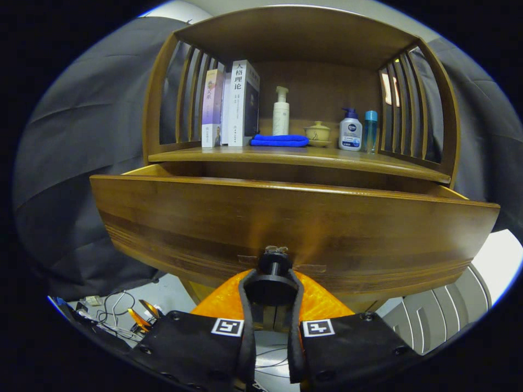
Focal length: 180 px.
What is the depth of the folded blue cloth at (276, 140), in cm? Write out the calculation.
Physical size ≈ 13.6 cm
Edges: (250, 140), (309, 141)
Size in pixels = √((309 - 250)² + (141 - 140)²) = 59 px
Depth = focal length · physical size / size in pixels = 180 · 13.6 / 59 = 41.5 cm
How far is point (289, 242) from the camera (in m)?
0.132
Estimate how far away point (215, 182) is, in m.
0.121
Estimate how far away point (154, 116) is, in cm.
24.9
